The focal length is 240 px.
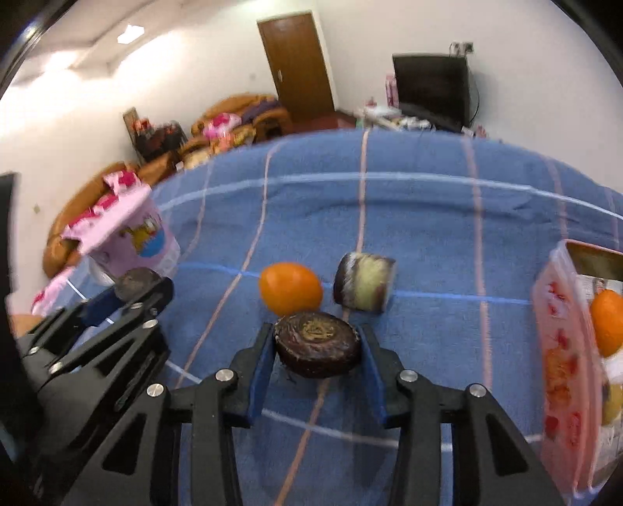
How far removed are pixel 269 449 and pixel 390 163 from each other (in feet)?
0.685

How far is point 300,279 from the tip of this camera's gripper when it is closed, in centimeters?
3.3

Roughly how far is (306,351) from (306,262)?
9.0 centimetres

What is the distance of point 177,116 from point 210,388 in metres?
4.427

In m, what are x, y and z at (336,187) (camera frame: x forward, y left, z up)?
(0.185, -0.018, 0.065)

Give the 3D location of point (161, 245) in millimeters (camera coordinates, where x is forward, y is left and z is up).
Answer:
(203, 152, 23)

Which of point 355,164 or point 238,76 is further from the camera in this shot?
point 238,76

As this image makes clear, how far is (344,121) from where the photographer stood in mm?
3154

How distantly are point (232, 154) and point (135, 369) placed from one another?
24.2 cm

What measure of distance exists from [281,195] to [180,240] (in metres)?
0.139

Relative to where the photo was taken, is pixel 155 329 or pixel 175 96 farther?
pixel 175 96

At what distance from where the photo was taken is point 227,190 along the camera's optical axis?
23.2 cm

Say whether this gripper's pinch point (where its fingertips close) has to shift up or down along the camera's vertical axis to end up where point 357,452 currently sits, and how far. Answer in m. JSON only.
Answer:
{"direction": "down", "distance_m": 0.053}

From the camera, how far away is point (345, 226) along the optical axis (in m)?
0.181

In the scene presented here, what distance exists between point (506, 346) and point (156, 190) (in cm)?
49.4

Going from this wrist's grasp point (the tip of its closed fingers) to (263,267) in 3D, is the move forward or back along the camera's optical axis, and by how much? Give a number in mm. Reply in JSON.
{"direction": "forward", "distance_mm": 57}

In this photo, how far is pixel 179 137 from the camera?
9.680 ft

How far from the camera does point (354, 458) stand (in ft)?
0.288

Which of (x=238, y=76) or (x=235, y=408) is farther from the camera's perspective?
(x=238, y=76)

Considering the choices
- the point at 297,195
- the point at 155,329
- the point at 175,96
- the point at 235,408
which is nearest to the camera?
the point at 235,408

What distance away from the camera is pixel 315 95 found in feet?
10.722

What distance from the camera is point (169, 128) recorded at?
107.97 inches

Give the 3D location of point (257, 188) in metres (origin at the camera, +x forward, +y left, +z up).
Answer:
(0.215, 0.054, 0.075)

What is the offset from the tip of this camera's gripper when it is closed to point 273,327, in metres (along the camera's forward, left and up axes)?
(-0.016, 0.021, 0.007)

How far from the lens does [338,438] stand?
97 mm

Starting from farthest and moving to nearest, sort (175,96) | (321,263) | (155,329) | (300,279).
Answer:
(175,96) → (321,263) → (300,279) → (155,329)

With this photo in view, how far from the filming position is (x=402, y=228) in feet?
0.541
